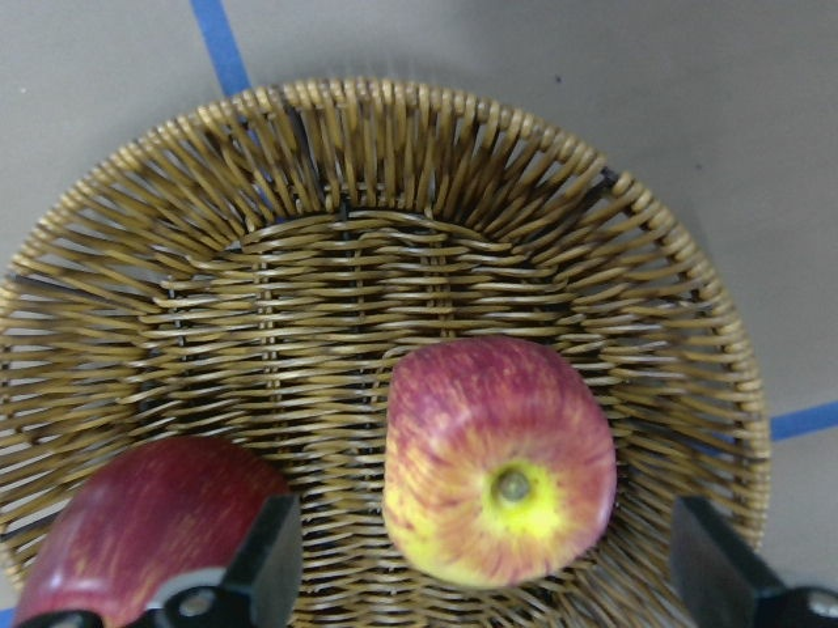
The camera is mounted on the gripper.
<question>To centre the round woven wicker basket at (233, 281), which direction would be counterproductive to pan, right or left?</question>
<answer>right</answer>
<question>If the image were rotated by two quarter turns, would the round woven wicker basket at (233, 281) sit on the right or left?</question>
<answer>right</answer>
